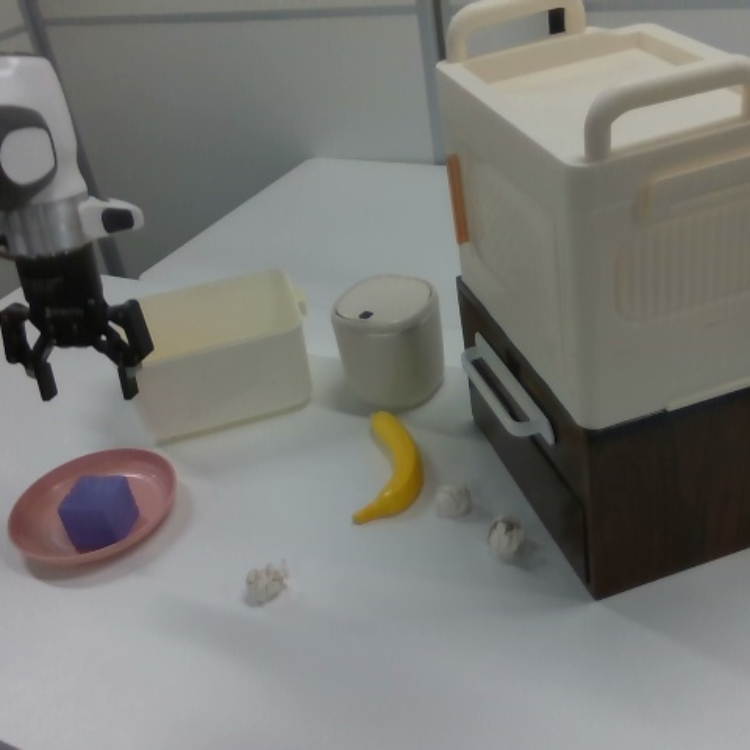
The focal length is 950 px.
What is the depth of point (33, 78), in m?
0.855
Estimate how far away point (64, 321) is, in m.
0.967
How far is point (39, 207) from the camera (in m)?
0.888
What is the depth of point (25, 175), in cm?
81.9
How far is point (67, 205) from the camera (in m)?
0.903
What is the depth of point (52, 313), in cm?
96.6
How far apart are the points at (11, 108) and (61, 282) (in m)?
0.173
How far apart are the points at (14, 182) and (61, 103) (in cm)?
12.0
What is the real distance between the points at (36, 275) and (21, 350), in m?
0.119
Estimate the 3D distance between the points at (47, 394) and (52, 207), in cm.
22.0
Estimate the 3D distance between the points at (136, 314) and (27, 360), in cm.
13.4
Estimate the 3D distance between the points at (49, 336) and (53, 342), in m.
0.012
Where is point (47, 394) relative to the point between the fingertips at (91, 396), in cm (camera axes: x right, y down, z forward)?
-4.5, -0.2, -0.3
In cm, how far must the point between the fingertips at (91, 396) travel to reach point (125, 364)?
6.9
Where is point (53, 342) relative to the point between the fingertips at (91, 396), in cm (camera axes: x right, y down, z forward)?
-2.7, -5.6, -3.4
